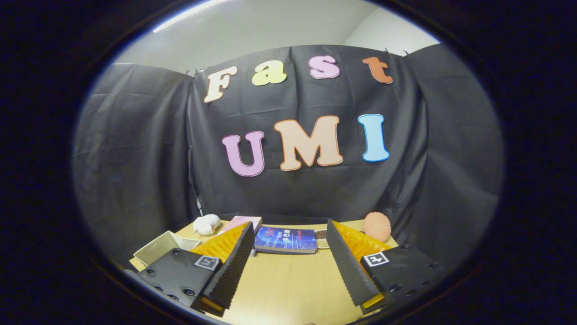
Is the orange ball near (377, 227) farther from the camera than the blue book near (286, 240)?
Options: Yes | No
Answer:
No
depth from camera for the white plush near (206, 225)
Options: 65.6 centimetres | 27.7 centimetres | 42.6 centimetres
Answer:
65.6 centimetres
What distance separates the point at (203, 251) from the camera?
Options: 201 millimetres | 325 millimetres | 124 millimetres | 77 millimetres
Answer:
77 millimetres
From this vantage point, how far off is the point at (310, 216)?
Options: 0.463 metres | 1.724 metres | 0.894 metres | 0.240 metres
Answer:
0.894 metres
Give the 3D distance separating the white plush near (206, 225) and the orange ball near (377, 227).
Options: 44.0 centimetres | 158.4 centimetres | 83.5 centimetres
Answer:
83.5 centimetres
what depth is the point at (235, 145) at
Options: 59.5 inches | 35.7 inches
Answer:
35.7 inches
